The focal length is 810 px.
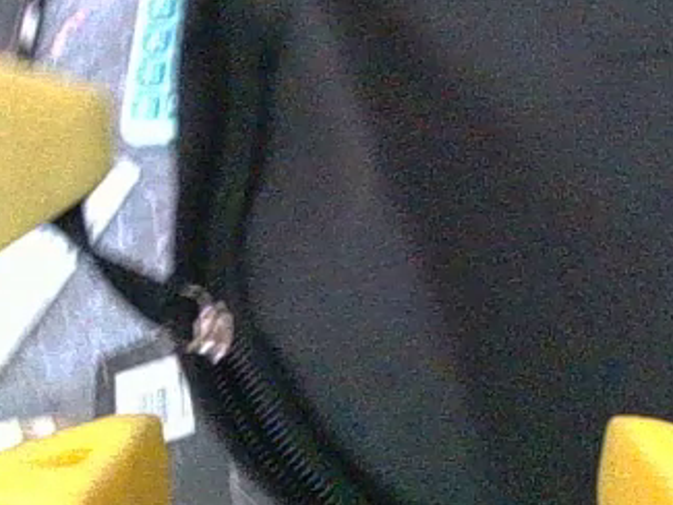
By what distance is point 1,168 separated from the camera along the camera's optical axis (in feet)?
0.39

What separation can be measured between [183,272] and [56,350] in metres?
0.24

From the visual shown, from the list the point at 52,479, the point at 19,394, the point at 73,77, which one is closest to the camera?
the point at 52,479

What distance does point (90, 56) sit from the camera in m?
0.44

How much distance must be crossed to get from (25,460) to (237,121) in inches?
4.68

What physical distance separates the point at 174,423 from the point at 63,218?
0.657 feet

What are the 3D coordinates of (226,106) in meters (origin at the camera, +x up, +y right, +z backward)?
(0.035, -0.026, -0.191)

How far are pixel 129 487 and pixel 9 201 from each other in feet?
0.18

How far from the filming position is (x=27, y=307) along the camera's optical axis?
407mm

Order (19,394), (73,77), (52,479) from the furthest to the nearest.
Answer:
1. (73,77)
2. (19,394)
3. (52,479)

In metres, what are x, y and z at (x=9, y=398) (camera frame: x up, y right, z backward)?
(-0.067, -0.152, -0.398)

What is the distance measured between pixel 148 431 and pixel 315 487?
0.07 metres

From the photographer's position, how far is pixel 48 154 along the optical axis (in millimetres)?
126

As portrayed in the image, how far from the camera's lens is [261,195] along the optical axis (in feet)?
0.60

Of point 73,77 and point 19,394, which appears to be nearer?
point 19,394

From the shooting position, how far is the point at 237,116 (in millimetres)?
190

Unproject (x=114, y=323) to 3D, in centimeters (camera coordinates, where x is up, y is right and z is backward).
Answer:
(-3.1, -9.9, -37.6)

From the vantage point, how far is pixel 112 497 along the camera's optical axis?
0.08 meters

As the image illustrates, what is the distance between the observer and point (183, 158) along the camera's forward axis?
7.24 inches

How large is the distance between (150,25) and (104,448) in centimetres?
34.1

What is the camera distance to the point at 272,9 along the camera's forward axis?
0.632 ft
